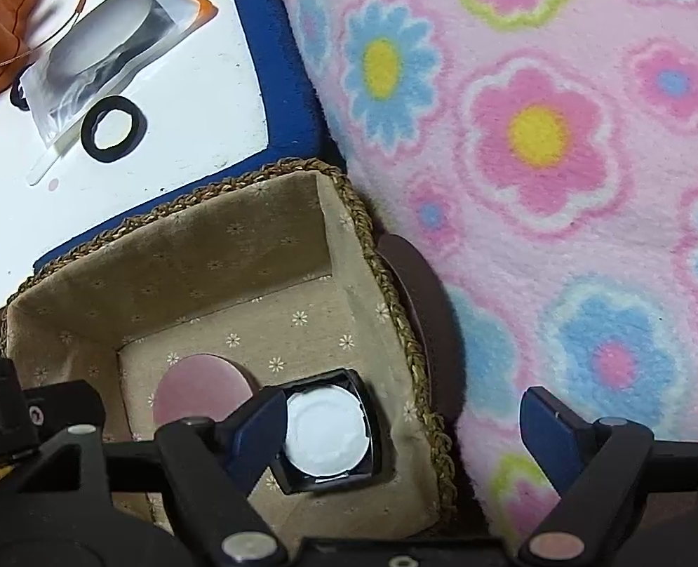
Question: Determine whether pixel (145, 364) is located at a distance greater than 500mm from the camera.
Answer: No.

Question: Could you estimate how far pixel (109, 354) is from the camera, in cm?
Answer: 34.1cm from the camera.

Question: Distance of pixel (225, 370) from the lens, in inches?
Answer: Estimated at 12.5in.

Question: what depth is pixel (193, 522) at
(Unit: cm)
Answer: Maybe 6.3cm.

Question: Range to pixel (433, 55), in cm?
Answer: 20.4cm or so.

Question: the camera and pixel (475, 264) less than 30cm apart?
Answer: Yes.

